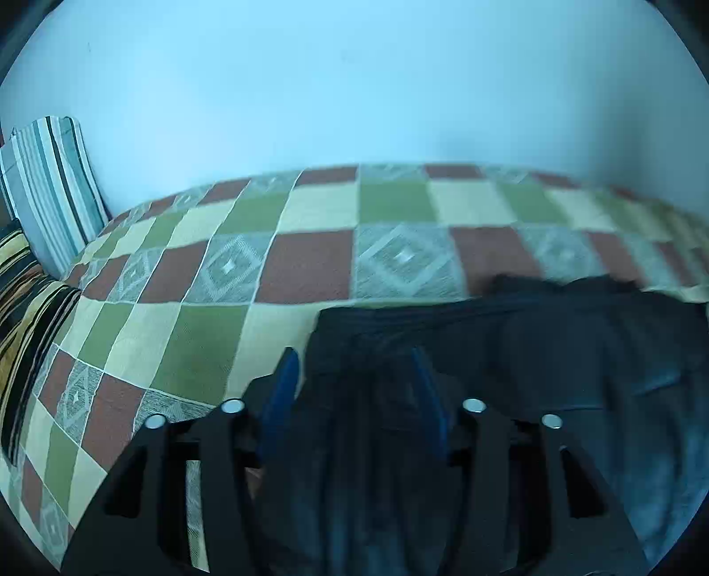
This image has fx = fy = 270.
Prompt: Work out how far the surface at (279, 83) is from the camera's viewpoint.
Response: Approximately 0.322 m.

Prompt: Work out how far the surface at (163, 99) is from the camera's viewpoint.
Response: Approximately 0.314 m.

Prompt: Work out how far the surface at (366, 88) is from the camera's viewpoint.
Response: Approximately 0.326 m.

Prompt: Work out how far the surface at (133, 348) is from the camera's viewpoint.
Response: Approximately 0.228 m.

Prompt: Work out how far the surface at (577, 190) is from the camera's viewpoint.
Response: Approximately 0.335 m.

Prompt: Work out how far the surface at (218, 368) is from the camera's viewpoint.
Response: Approximately 0.208 m.

